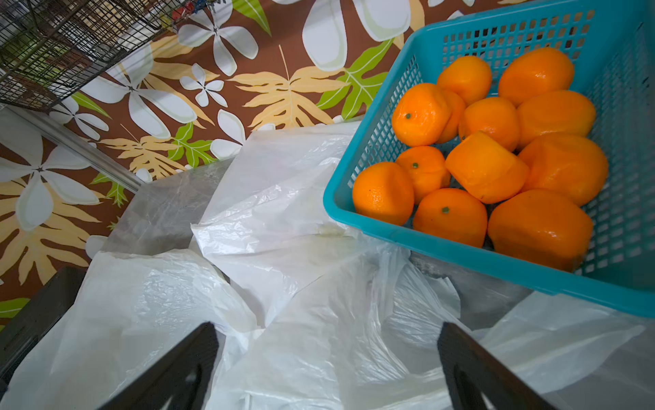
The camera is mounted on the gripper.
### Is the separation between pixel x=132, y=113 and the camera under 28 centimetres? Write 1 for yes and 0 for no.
0

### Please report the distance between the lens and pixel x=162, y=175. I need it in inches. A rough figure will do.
Estimated at 30 inches.

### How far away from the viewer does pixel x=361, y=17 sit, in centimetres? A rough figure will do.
Around 39 centimetres.

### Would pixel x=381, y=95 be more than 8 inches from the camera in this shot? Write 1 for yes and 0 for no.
1

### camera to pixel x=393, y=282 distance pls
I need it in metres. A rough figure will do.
Somewhere near 0.26 metres.

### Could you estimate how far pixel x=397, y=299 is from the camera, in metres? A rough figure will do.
0.25 metres, roughly.

